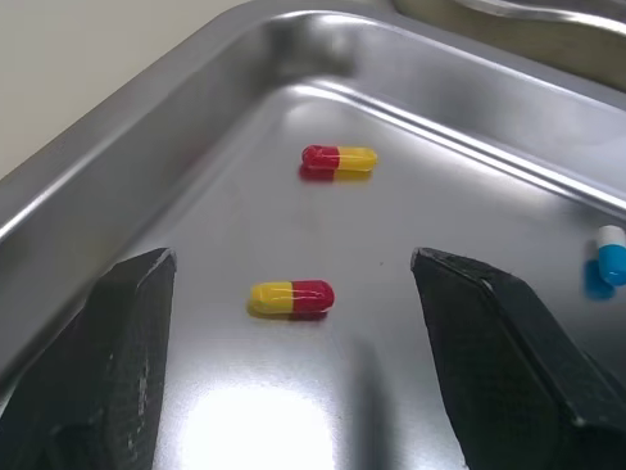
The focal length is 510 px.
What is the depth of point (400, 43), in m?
0.166
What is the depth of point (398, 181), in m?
0.156
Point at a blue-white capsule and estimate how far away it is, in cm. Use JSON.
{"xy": [613, 248], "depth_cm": 13.8}
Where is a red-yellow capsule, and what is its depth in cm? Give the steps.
Location: (299, 295)
Endpoints: (251, 298), (333, 296)
Apparent size = sqrt((333 - 251)^2 + (298 - 296)^2) = 82 px
Physical size: about 1.9 cm
Distance from the camera = focal length * physical size / apparent size = 510 * 1.9 / 82 = 11.8 cm
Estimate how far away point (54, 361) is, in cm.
6.5
